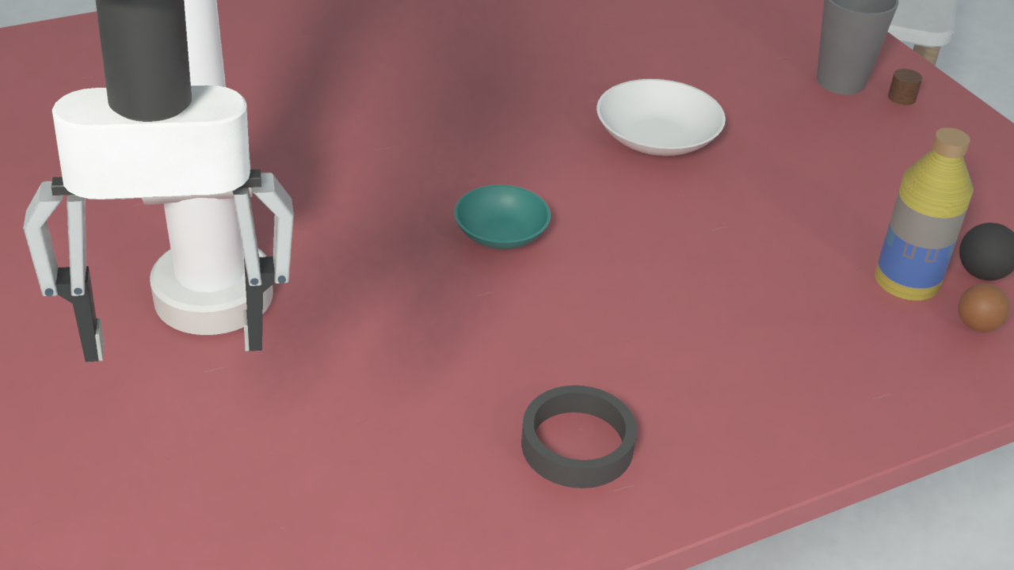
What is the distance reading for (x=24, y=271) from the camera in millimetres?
1212

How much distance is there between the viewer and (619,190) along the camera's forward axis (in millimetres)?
1354

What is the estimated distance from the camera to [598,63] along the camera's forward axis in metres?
1.55

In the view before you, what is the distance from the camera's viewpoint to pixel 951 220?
117.6 centimetres

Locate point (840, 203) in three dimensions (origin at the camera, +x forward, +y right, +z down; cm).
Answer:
(135.3, 35.0, -8.5)

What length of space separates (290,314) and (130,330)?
0.14 metres

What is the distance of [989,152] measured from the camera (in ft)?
4.73

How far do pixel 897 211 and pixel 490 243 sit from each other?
0.38m

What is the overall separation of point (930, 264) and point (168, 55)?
0.82 metres

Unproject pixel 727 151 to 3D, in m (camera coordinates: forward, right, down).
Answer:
(1.419, 0.243, -0.147)

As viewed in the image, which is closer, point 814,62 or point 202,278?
point 202,278

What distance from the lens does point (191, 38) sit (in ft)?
3.30

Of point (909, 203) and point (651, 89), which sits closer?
point (909, 203)

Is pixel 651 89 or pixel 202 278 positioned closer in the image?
pixel 202 278

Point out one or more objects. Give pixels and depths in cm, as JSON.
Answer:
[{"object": "bowl", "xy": [661, 116], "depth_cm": 146.0}, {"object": "ball", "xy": [988, 251], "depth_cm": 122.8}]

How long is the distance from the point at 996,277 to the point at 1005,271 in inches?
0.39

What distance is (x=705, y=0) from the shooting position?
1689 mm

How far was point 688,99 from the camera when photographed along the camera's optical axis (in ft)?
4.79
